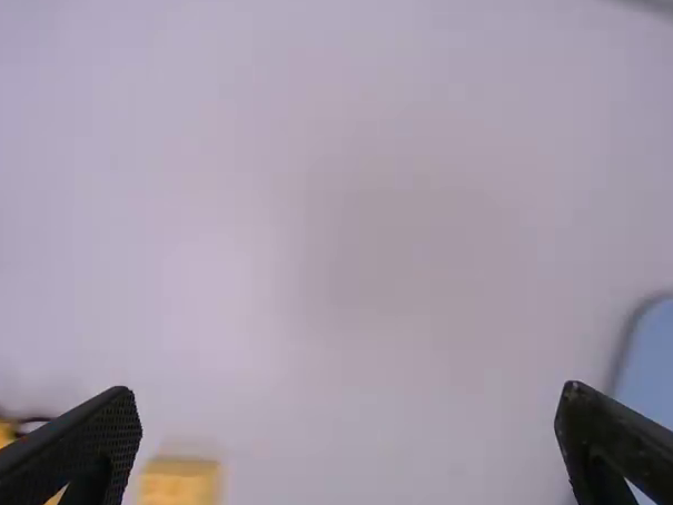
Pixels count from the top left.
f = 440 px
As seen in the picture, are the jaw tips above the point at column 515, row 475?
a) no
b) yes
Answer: b) yes
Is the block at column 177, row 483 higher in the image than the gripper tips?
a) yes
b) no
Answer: b) no
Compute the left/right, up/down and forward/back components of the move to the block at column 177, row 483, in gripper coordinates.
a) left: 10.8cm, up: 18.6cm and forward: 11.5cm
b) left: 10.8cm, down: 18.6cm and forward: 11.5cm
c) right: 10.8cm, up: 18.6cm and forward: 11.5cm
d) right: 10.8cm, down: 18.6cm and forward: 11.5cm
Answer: b) left: 10.8cm, down: 18.6cm and forward: 11.5cm
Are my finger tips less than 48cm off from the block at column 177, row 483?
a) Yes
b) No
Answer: a) Yes
